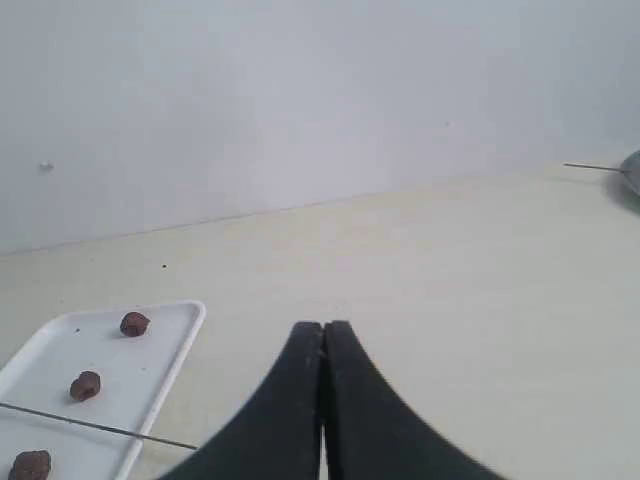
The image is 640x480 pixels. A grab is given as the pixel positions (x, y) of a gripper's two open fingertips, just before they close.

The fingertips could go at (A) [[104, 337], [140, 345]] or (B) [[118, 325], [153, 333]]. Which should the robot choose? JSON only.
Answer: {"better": "B", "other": "slips"}

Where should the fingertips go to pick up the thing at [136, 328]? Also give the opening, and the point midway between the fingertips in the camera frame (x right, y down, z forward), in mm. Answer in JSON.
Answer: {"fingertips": [[111, 340], [160, 317]], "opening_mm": 48, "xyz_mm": [-178, 106, 484]}

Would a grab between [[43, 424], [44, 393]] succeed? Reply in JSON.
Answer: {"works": false, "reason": "misses"}

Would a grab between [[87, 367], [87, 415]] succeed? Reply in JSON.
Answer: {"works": true}

